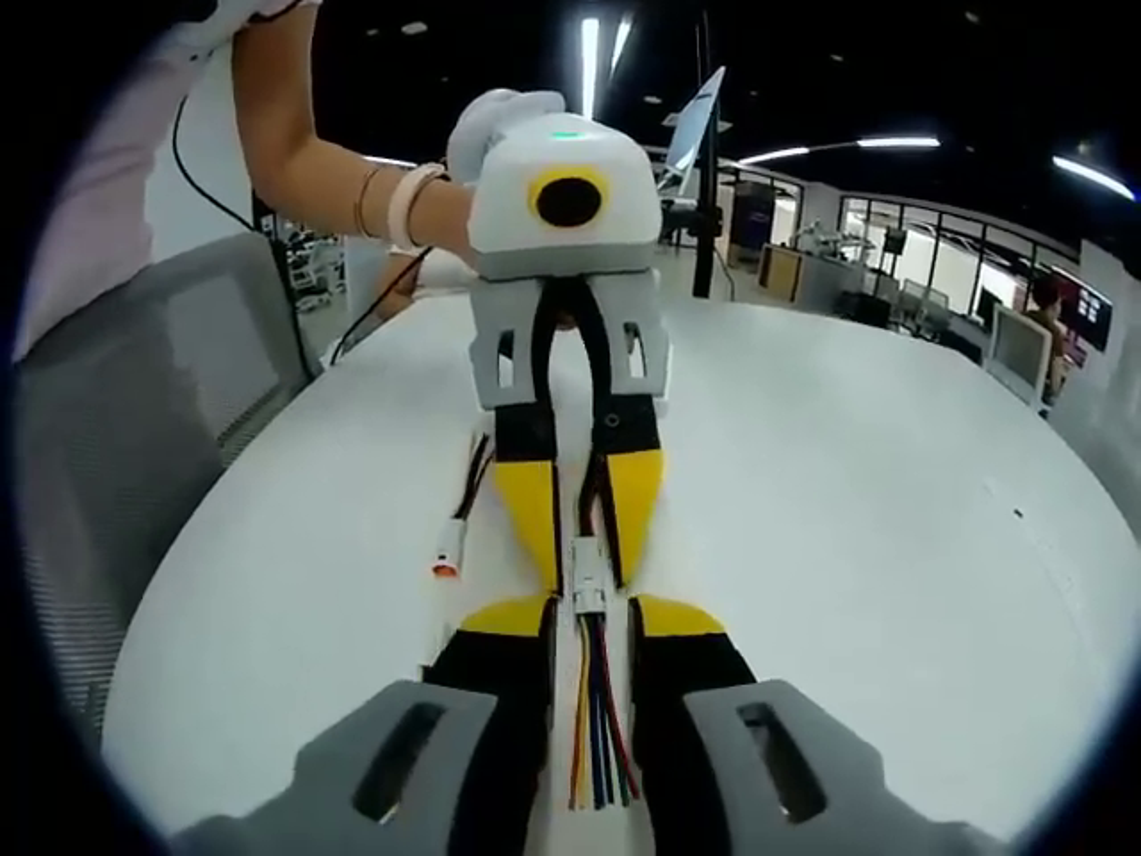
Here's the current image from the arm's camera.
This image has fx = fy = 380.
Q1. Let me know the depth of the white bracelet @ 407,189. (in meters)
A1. 0.177 m

